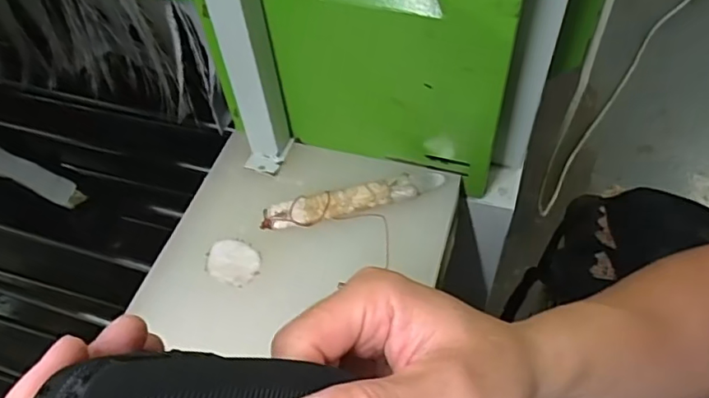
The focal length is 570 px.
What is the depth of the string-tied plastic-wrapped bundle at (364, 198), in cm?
51.8
